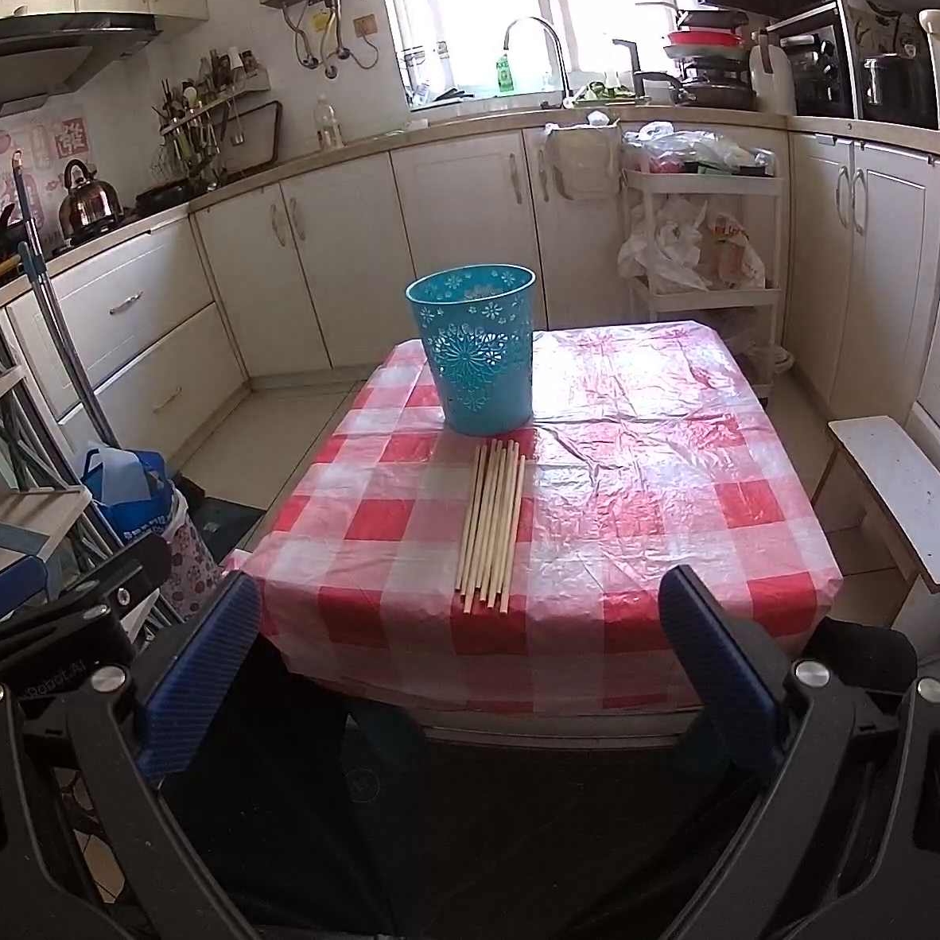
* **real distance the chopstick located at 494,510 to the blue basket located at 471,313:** 18.1 cm
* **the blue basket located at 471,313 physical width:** 11.0 cm
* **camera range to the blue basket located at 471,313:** 44.2 cm
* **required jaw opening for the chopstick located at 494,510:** 4.6 cm
